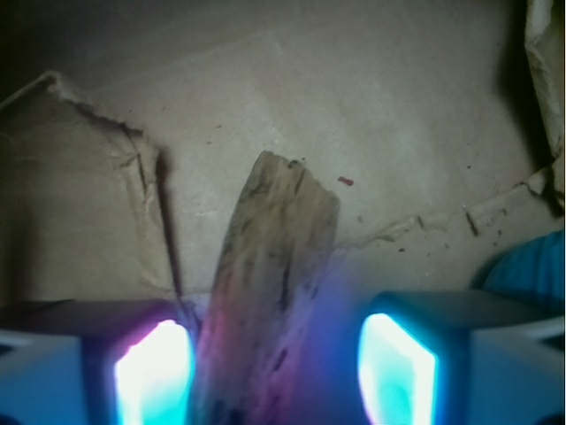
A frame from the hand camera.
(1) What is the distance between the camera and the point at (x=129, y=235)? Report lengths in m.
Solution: 0.066
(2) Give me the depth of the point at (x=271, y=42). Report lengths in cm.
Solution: 7.4
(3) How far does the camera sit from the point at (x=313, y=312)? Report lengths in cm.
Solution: 6.9
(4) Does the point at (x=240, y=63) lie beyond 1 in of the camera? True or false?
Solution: True
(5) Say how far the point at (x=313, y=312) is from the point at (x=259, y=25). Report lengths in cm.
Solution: 7.4
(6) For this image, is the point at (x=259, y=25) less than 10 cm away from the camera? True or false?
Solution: True
